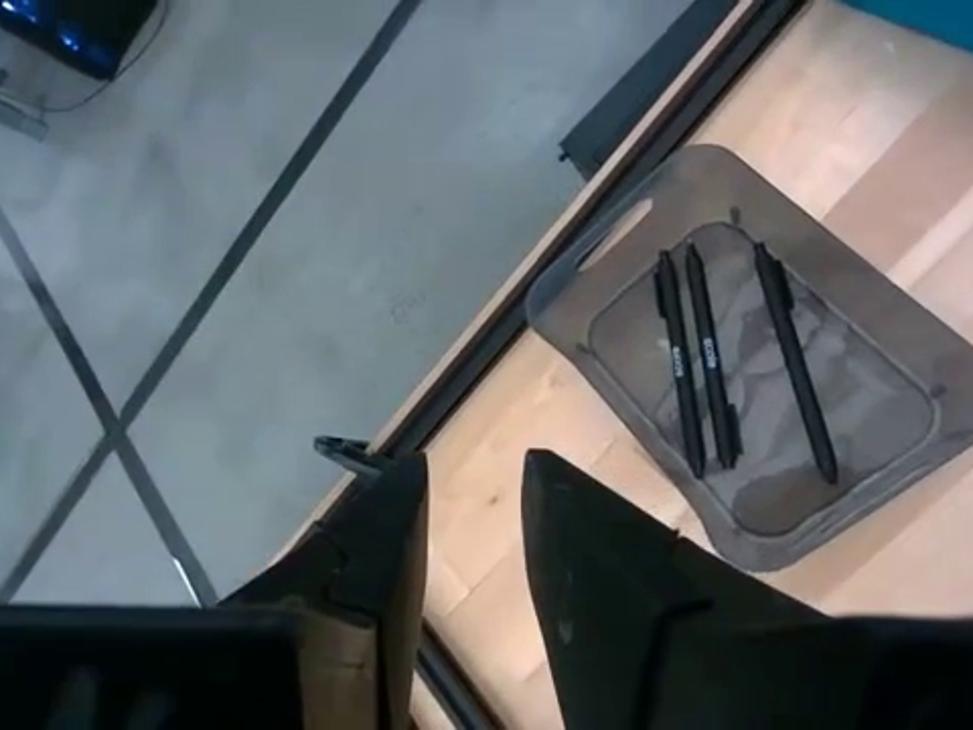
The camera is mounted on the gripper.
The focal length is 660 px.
Input: Rotating the image by a full turn, which half holds the grey tray @ (909, 384), left or right?
Output: right
Input: Between saying the grey tray @ (909, 384) is on the photo's right and saying it is on the photo's left, which is the mistake, the second or the first?
Output: the second
